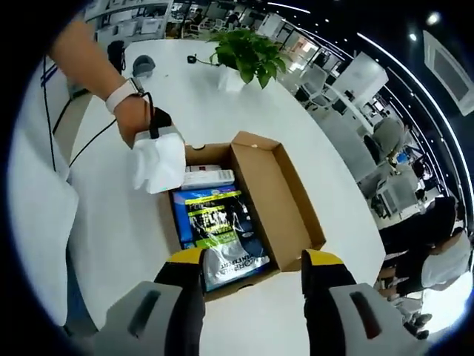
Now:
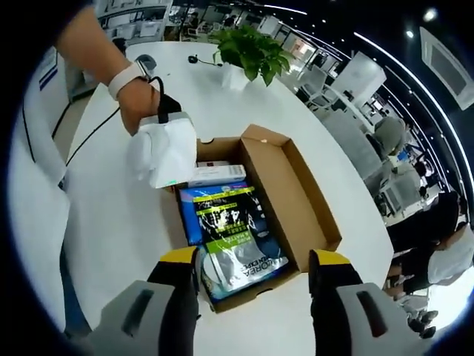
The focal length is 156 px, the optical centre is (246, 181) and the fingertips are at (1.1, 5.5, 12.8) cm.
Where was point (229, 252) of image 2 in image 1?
[216, 250]
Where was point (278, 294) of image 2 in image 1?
[259, 289]
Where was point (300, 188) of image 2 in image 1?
[288, 192]
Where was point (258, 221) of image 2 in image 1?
[243, 222]
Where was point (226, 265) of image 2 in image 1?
[212, 261]
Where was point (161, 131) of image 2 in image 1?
[153, 147]
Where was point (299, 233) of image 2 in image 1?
[282, 235]
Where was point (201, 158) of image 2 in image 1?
[194, 162]
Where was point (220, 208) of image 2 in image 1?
[209, 209]
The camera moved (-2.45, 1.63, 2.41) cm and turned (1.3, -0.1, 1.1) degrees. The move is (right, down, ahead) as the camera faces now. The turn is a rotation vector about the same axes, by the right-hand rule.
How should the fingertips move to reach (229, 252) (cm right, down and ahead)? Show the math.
Same point in image 1: (216, 250)
Lens distortion: too large to triangulate
Depth by eye: about 22.1 cm
Right of the camera: about -2.6 cm
Down from the camera: about 10.9 cm
From the fingertips = (right, down, depth) - fingertips = (-2.6, 10.9, 22.1) - (1.1, 5.5, 12.8) = (-3.7, 5.4, 9.3) cm
Between the fingers? no
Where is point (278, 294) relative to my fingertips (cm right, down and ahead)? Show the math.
Same point in image 1: (259, 289)
Lens distortion: too large to triangulate
Depth by eye: about 26.8 cm
Right of the camera: about 6.9 cm
Down from the camera: about 24.4 cm
From the fingertips = (right, down, depth) - fingertips = (6.9, 24.4, 26.8) - (1.1, 5.5, 12.8) = (5.8, 18.9, 14.0) cm
Between the fingers? no
